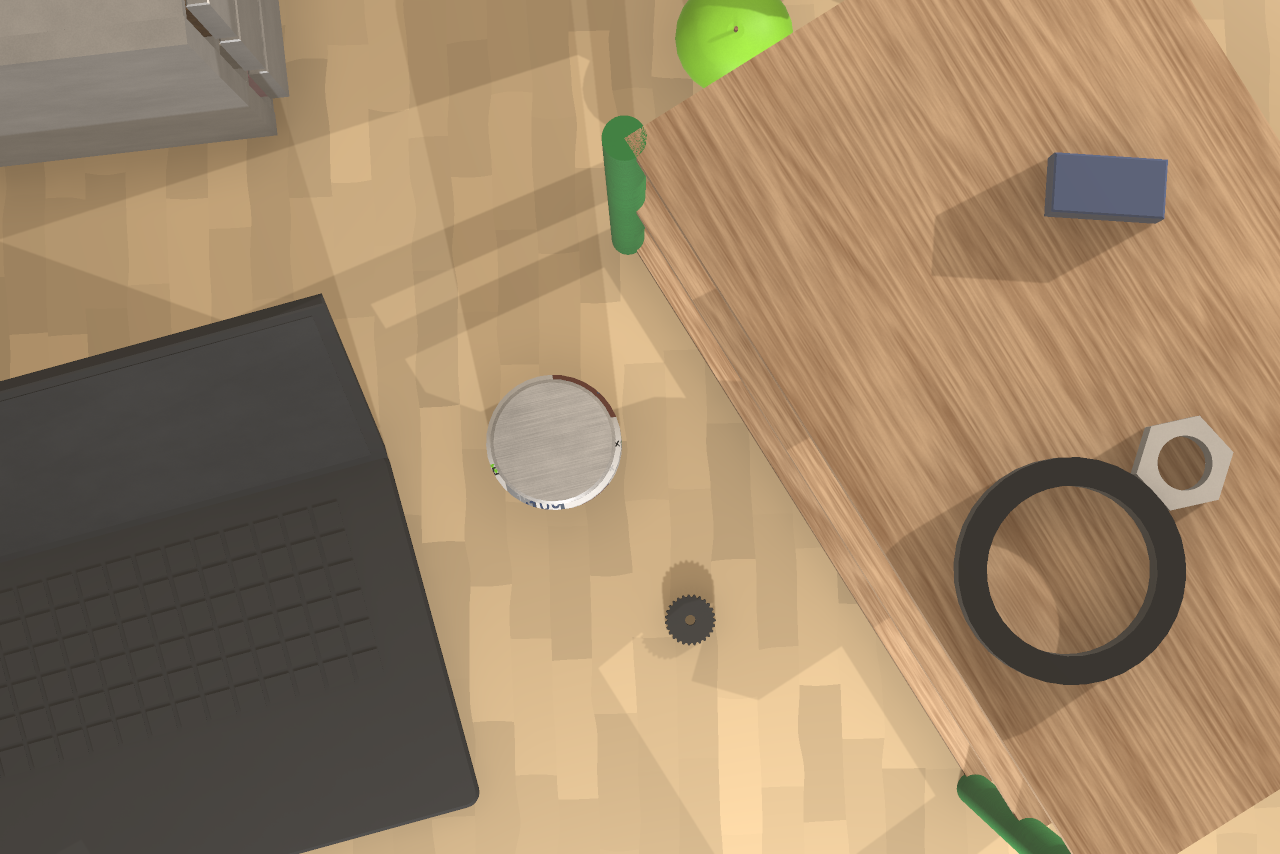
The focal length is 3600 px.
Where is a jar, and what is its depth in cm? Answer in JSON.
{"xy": [554, 442], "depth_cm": 211.8}
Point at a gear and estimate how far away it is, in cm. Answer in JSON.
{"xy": [699, 624], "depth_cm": 223.8}
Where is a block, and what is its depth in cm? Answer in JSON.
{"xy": [1106, 188], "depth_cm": 159.9}
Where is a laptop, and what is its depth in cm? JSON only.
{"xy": [213, 604], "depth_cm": 223.9}
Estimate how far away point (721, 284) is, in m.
1.628
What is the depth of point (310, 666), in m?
2.239
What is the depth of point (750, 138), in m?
1.629
